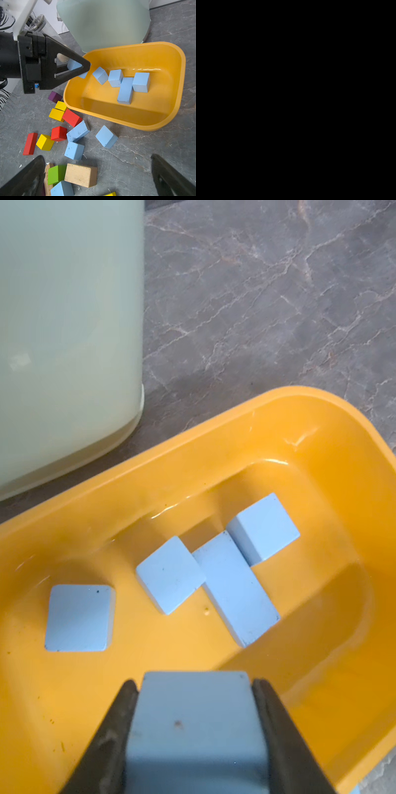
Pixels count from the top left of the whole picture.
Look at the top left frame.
Input: Left/right offset of the yellow tub at (164, 55) with respect to the end effector in centimetres? Spell it out.
Output: Thirteen centimetres right
Input: Is the oblong brick at (125, 90) right of the gripper or left of it?
Output: Right
Input: What's the vertical misalignment between the gripper heading and the yellow tub at (164, 55), seen in the wrist cam in centimetres? Spell it out.
Output: Six centimetres up
